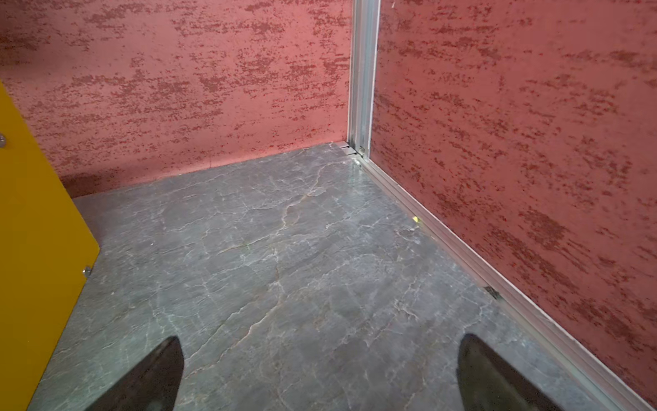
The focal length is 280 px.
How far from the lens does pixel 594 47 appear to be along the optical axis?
21.4cm

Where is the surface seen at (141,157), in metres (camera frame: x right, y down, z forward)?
(-0.291, -0.070, 0.418)

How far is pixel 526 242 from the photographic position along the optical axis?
303mm

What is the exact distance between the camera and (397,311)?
24.9cm

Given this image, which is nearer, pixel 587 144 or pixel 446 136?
pixel 587 144

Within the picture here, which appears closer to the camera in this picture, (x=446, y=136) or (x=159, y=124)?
(x=446, y=136)

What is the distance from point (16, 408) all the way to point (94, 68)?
0.344 meters

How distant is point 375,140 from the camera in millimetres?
525

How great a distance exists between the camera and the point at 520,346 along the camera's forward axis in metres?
0.227

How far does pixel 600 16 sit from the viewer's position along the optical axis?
20.7 cm

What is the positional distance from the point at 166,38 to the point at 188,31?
0.030 meters

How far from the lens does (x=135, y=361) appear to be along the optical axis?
0.698 feet

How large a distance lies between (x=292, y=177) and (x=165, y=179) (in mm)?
192

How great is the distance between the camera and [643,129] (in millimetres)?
203

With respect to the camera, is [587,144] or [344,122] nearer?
[587,144]

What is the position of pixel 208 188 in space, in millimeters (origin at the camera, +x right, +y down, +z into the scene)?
(-173, -23, 393)

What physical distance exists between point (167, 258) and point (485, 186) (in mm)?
362

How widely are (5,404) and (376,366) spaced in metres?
0.243

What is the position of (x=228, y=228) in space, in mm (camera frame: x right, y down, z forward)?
(-119, 25, 328)

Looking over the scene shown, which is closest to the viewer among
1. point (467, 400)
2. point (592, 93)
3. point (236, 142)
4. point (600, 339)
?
point (467, 400)

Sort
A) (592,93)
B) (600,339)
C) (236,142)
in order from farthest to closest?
(236,142) → (600,339) → (592,93)

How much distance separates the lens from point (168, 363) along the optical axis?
0.287 ft

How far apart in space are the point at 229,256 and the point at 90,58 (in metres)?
0.299
